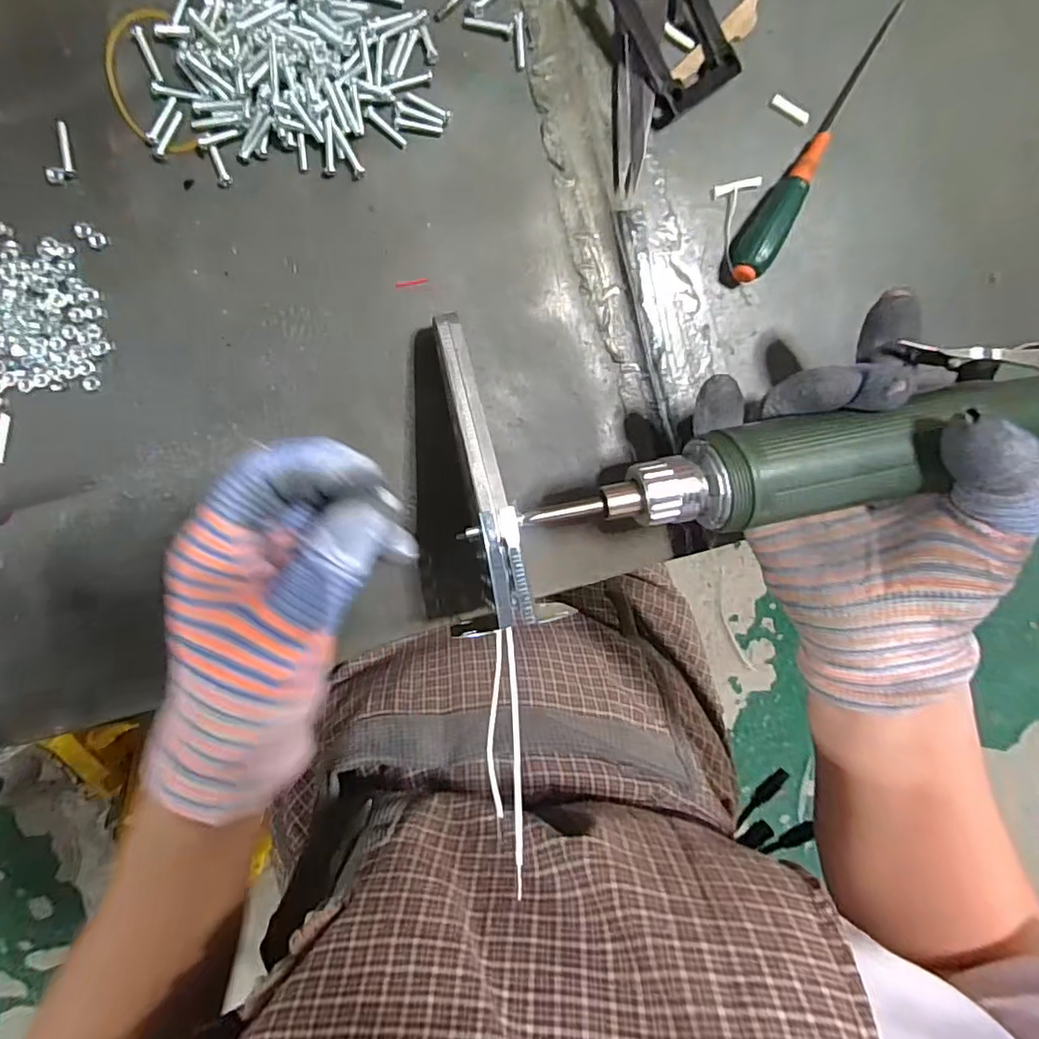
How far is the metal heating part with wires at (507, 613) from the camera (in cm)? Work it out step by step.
Endpoints: (452, 315), (522, 893)
Actual size ~ 22.6 cm
Apparent size = sqrt((522 - 452)**2 + (893 - 315)**2) = 582 px
Focal length ~ 570 px
Depth = focal length * actual size / apparent size = 570 * 22.6 / 582 = 22.1 cm
